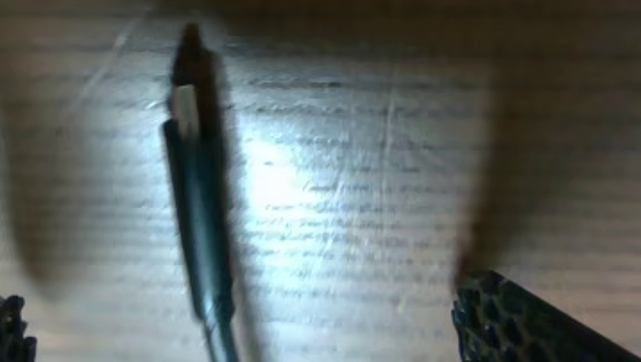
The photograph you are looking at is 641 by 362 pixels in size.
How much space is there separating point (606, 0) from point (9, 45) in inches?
3.02

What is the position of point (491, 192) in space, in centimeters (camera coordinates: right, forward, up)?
(2.5, 9.4, -0.1)

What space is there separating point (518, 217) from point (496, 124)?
1.9 centimetres

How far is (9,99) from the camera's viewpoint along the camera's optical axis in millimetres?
76

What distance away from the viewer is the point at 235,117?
0.082 m

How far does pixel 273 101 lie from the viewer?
0.081 m

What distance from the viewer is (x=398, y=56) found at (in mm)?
78

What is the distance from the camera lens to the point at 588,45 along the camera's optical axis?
8.0 centimetres

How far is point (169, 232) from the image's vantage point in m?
0.094

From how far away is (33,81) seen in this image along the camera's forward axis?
0.075m

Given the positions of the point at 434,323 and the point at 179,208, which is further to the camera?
the point at 434,323

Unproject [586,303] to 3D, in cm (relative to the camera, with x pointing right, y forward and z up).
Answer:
(4.5, 11.1, -2.1)

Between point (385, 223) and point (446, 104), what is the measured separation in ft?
0.074

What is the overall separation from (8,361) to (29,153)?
31 millimetres

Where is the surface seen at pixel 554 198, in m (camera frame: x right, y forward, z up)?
(0.035, 0.096, -0.002)

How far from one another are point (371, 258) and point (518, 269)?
0.080ft

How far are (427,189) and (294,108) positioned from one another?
0.081ft

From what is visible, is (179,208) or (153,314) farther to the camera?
(153,314)

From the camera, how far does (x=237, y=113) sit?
81mm

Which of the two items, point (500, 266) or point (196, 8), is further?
point (500, 266)

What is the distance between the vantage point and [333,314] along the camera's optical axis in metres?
0.109
